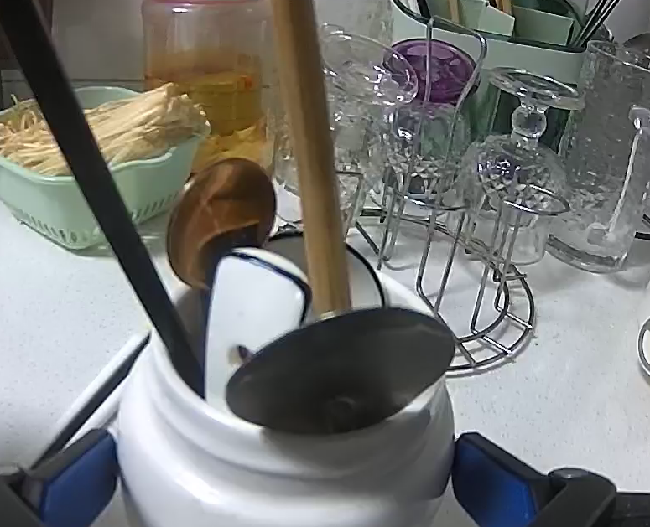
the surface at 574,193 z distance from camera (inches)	15.2
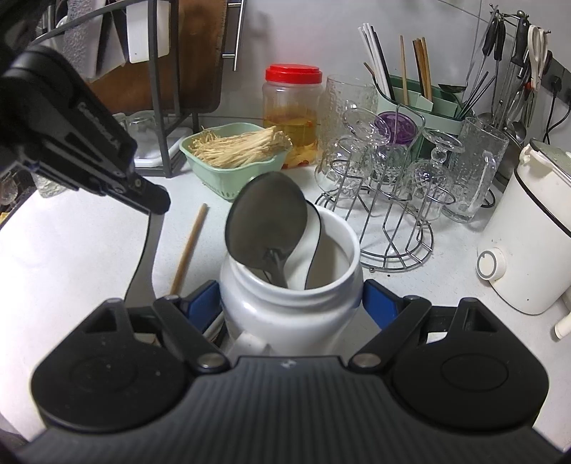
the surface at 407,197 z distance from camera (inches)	13.1
